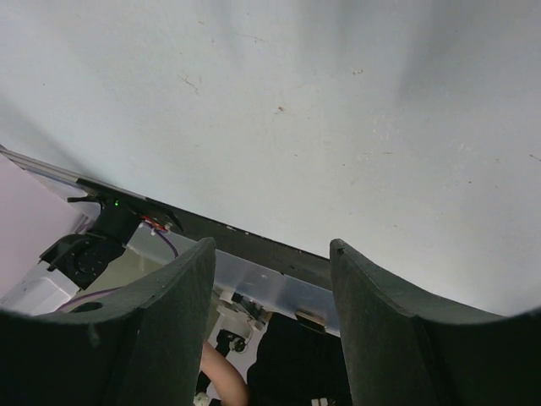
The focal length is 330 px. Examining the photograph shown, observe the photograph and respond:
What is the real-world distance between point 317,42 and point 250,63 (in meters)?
0.045

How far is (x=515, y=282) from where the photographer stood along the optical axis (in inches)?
11.21

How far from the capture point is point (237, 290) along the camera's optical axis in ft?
2.937

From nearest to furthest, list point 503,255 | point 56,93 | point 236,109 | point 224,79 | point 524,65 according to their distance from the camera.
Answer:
point 524,65 → point 224,79 → point 236,109 → point 503,255 → point 56,93

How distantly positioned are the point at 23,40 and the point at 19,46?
1.5 cm

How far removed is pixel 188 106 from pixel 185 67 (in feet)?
0.130

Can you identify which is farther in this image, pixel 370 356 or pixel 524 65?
pixel 524 65

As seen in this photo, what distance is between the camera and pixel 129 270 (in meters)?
2.896

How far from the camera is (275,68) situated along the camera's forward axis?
188 mm

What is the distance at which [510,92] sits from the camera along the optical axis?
14.6 cm

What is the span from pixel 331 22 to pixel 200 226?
40.1 cm

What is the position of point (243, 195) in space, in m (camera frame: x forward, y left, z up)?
(0.354, 0.032, 0.010)

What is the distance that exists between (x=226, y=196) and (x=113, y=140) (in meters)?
0.140

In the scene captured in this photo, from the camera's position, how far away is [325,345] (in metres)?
1.044

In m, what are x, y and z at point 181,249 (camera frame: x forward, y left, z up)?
(0.702, 0.197, -0.093)

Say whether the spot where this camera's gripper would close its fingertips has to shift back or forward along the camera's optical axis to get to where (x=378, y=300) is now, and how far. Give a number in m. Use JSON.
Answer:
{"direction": "back", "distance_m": 0.069}

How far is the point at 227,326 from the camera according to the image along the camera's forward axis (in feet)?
3.920

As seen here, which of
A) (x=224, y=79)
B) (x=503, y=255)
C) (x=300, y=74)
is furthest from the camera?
(x=503, y=255)

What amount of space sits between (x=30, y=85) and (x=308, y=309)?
2.025ft

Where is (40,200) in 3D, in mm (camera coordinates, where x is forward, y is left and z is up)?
(741, 528, 9)

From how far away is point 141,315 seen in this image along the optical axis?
0.227ft

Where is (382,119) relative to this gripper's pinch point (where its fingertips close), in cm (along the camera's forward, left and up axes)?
(3.9, -6.3, 6.6)

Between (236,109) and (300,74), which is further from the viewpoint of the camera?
(236,109)

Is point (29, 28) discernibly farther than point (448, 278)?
No

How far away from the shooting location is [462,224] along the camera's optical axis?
0.797 feet

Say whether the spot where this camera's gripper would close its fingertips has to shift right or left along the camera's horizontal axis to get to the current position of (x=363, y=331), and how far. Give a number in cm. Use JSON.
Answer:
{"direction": "right", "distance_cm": 2.7}

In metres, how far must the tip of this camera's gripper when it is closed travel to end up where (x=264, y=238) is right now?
0.297
